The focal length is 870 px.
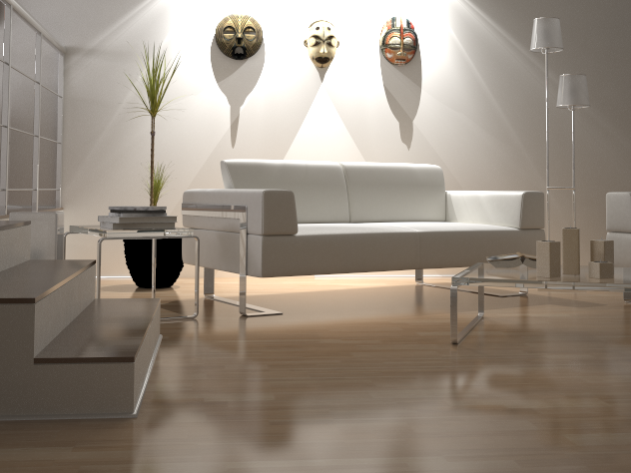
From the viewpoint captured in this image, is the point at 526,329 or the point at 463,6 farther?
the point at 463,6

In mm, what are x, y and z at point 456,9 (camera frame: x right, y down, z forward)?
(971, -1557, 5876)

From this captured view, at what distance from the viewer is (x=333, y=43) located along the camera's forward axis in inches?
224

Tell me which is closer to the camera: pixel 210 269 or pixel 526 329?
pixel 526 329

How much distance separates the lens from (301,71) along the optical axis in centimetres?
577

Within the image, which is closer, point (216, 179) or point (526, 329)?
point (526, 329)

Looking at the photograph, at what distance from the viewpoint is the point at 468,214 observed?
5.07 meters

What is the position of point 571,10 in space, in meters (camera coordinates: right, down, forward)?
(1.79, -1.57, 5.97)

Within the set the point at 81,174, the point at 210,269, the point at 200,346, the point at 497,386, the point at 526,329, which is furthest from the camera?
the point at 81,174

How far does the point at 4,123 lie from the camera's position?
4.08 m

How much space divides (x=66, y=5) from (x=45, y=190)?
1.30 metres

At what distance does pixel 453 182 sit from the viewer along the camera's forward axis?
5.94 metres

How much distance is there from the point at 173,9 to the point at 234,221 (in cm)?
216

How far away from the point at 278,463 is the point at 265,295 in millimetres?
2917

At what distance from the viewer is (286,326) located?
3.76 metres

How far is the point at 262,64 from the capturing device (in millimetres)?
5739

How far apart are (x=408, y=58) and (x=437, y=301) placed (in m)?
1.95

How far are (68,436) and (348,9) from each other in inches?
168

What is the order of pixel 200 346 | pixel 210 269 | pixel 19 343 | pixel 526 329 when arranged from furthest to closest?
pixel 210 269 > pixel 526 329 > pixel 200 346 > pixel 19 343

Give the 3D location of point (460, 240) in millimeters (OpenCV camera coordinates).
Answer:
(742, 18, 4501)

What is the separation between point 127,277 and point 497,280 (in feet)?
9.98

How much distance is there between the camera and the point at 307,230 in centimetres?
413

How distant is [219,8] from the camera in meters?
5.68
